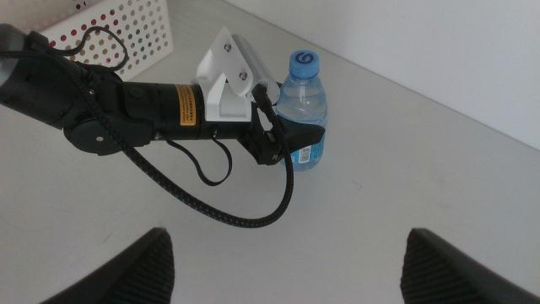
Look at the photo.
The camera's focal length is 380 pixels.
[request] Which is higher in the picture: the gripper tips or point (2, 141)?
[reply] Point (2, 141).
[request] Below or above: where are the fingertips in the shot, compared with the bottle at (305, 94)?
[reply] Below.
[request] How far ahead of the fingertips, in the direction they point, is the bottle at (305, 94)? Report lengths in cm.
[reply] ~31.8 centimeters.
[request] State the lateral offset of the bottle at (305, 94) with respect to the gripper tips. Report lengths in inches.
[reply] 1.2 inches right.
